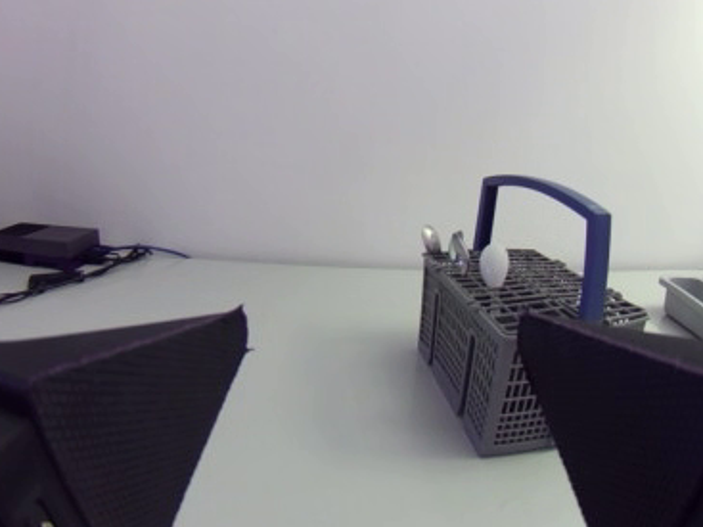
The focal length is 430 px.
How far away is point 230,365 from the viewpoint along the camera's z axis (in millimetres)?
101

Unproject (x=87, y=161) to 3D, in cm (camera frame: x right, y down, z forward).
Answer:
(-55.5, -19.2, 76.8)

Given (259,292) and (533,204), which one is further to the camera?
(533,204)

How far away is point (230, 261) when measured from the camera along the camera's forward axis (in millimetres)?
811

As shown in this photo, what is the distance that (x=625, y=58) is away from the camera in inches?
26.58

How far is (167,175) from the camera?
0.774 meters

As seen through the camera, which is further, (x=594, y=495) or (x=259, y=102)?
(x=259, y=102)

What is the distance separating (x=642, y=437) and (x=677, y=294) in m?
0.655

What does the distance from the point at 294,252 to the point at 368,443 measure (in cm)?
51.3

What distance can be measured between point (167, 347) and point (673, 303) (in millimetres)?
713

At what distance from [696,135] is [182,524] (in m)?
1.101

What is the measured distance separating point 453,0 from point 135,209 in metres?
0.733

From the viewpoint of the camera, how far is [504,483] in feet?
0.967

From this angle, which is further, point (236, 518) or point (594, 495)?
point (236, 518)

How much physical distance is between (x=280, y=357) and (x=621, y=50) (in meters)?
0.834

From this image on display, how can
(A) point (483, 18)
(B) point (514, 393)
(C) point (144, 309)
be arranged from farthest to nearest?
(A) point (483, 18) > (C) point (144, 309) > (B) point (514, 393)

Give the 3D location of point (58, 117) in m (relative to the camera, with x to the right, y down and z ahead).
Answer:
(-0.636, -0.286, 0.738)

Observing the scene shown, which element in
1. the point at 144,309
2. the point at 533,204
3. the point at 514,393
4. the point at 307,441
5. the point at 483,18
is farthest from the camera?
the point at 533,204

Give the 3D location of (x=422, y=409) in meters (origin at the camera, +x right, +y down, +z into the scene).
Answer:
(0.066, 0.142, 0.399)

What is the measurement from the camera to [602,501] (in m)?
0.065

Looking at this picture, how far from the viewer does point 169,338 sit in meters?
0.075

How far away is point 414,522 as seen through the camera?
0.866 feet

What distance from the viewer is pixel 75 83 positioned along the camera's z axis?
2.349 feet
